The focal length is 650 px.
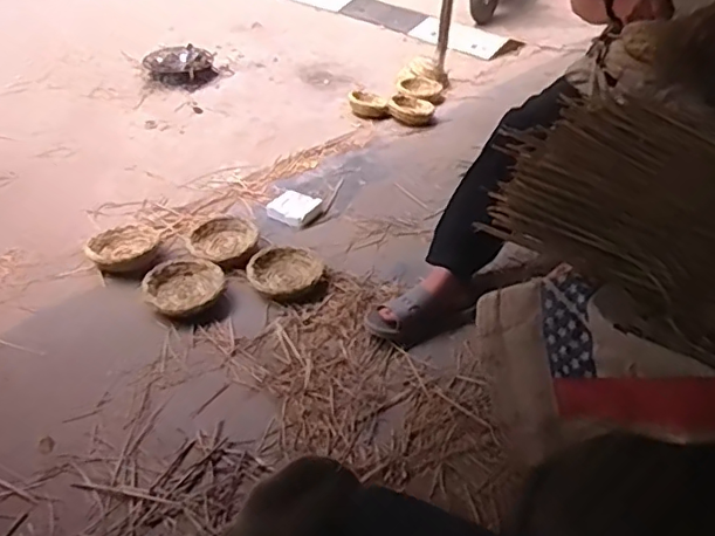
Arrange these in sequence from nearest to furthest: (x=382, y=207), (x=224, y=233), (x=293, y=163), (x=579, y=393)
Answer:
(x=579, y=393)
(x=224, y=233)
(x=382, y=207)
(x=293, y=163)

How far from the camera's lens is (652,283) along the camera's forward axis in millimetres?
770

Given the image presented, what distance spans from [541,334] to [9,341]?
119.6 cm

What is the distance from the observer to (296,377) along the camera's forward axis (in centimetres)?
135.5

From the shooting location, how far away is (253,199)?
1.996 metres

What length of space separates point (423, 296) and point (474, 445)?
36.4 centimetres

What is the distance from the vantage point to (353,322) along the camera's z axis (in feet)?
4.902

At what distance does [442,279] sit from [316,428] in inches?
17.72

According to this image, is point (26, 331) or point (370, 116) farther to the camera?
point (370, 116)

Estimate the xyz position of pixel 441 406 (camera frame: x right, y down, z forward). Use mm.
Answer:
(165, 272, 1288)

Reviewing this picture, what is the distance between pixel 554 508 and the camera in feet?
3.244

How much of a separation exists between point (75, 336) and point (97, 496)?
1.544ft

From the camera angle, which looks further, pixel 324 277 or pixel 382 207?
pixel 382 207

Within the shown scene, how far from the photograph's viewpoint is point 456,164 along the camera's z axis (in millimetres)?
2066

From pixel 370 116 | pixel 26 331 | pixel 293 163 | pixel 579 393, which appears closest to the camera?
pixel 579 393

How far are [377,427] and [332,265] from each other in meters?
0.543

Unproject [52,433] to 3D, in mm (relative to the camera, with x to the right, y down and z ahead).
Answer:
(-582, 316, 1226)

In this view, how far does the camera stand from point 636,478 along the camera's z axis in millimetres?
997

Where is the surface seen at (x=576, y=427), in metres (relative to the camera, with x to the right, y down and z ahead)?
(0.262, 0.191, 0.792)

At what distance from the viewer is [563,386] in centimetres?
81.0

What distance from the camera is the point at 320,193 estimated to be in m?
1.990

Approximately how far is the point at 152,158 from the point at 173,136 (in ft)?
0.589

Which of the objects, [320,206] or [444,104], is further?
[444,104]
